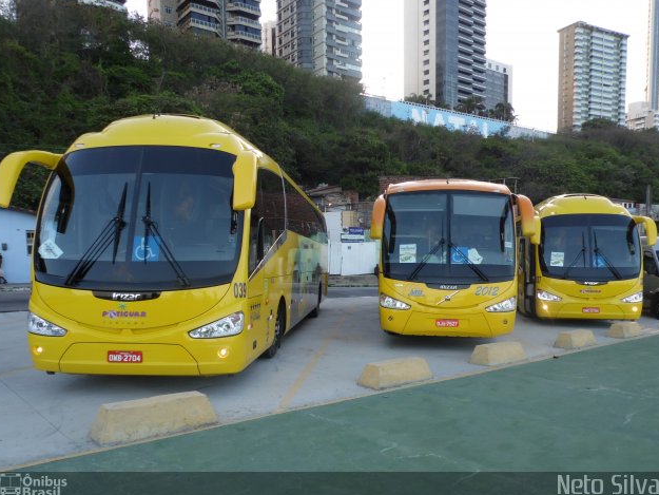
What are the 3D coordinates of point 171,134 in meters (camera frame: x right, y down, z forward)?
(-1.94, -1.38, 6.59)

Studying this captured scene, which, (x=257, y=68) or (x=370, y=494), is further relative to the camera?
(x=257, y=68)

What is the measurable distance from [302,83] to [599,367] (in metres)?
59.8

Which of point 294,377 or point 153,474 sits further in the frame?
point 294,377

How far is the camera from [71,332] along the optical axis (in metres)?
5.82

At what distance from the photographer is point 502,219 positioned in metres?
9.19

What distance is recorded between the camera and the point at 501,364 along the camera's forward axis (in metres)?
8.20

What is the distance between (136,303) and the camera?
5.79 meters

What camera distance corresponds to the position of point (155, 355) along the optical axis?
5.84 metres

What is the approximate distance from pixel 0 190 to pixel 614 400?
7.38m

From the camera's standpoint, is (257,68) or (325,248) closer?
(325,248)

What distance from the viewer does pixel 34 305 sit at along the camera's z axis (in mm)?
6017

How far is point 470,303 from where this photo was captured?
341 inches

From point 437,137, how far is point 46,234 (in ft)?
224

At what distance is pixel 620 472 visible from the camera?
416cm

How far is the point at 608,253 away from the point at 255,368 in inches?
329

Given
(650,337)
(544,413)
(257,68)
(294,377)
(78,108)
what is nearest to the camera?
(544,413)

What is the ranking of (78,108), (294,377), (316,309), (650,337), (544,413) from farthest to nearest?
(78,108) → (316,309) → (650,337) → (294,377) → (544,413)

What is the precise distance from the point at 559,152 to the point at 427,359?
7485 centimetres

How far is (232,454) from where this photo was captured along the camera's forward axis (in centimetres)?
447

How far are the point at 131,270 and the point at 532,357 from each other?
252 inches

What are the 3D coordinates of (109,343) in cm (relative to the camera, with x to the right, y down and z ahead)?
(-237, 103, 580)

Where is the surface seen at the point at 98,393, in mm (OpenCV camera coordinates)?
(-2778, 1750, 6485)
